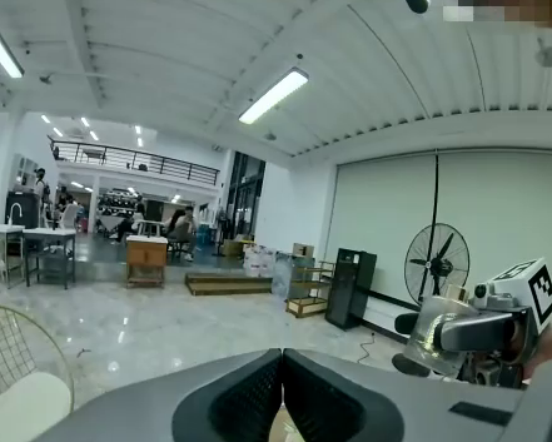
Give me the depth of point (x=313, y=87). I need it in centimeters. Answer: 207.8 cm
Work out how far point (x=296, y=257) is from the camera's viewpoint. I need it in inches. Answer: 120.9 in
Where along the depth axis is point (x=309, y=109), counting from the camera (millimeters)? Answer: 2533 mm
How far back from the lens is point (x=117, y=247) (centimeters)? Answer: 373.5 cm
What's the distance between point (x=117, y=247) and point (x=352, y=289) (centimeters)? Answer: 502.6 cm
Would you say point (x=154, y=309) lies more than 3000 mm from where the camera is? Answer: no
